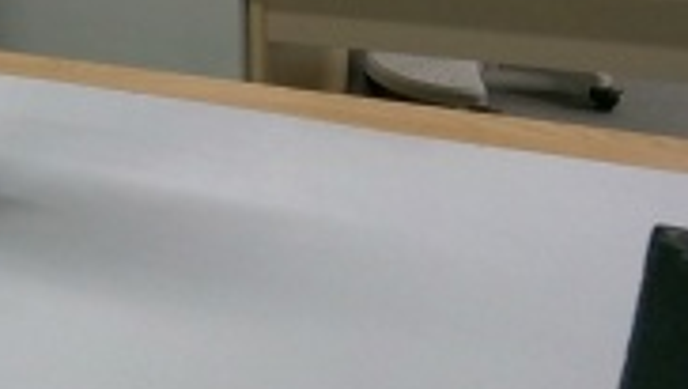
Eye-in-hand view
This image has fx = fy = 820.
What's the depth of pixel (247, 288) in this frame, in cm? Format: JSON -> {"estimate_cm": 30.6}
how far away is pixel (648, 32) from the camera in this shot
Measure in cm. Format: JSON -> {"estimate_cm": 141.9}
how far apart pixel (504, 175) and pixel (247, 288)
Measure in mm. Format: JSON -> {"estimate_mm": 152}
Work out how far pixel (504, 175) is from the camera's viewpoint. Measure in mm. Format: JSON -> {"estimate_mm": 404}
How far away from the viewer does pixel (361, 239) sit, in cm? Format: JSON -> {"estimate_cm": 34.3}
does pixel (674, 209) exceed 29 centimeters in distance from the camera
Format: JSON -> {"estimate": true}
